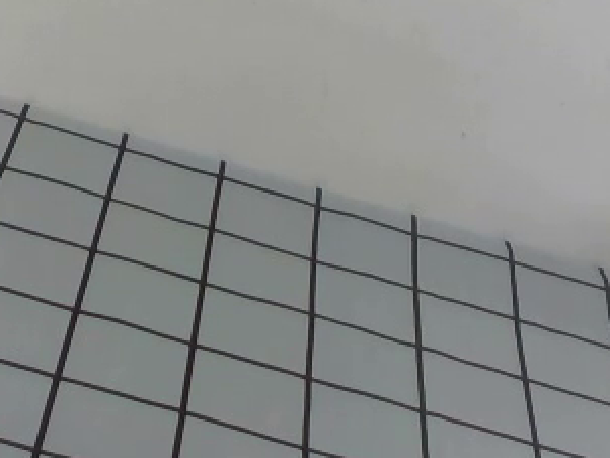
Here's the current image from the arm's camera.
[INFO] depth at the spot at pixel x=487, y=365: 50.7 centimetres
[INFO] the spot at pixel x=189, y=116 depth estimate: 53.2 centimetres
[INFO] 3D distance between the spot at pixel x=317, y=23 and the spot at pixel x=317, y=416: 16.3 centimetres
